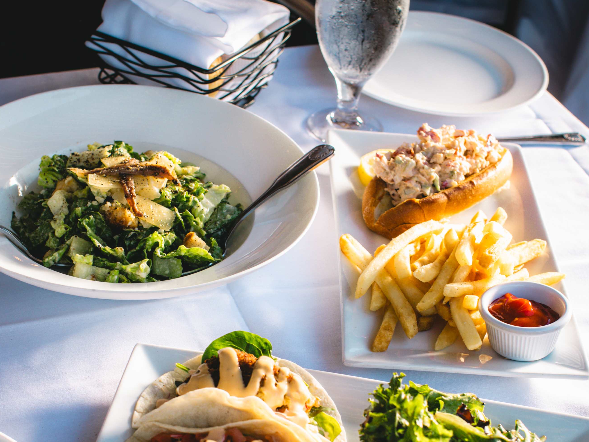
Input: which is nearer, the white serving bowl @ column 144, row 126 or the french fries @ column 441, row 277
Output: the french fries
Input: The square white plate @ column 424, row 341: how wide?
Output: 20.0 centimetres
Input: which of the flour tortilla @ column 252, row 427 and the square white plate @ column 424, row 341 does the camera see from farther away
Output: the square white plate
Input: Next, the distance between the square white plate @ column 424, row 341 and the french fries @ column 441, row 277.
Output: 5.3 centimetres
